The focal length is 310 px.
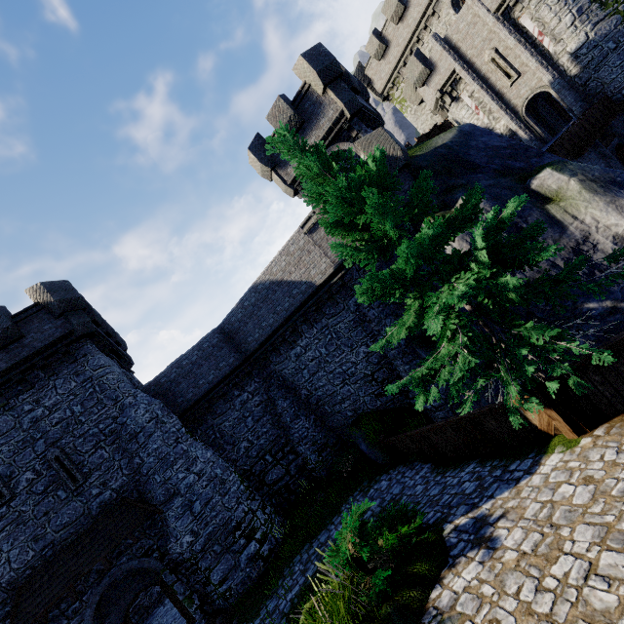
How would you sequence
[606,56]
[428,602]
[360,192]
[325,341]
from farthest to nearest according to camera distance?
1. [606,56]
2. [325,341]
3. [360,192]
4. [428,602]

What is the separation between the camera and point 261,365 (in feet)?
62.4

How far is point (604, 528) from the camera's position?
4.20 m

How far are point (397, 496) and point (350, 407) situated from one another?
6431 millimetres

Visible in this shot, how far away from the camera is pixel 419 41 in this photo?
26734mm

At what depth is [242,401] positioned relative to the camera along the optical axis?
1870cm

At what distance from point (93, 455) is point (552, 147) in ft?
84.9

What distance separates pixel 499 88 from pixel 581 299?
20.2m

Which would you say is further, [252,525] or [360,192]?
[252,525]

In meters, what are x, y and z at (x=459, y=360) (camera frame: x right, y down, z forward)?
(2.96, 0.97, 6.25)

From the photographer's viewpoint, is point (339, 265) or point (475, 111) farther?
point (475, 111)

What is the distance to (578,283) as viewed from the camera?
6.38 m

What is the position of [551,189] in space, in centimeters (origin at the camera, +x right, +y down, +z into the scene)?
(835, -427, 1088)

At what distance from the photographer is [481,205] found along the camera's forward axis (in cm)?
1141

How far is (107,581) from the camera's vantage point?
13.2 metres

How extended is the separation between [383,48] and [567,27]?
1530 centimetres

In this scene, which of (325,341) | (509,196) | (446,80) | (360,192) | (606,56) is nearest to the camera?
(360,192)

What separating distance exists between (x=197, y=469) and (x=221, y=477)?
1.23m

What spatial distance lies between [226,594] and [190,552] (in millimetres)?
2302

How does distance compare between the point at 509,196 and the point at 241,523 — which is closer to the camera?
the point at 509,196

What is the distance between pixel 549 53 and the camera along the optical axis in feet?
62.8

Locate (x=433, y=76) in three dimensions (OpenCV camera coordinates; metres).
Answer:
(9.23, -17.90, 23.72)

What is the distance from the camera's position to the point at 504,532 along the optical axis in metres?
5.32
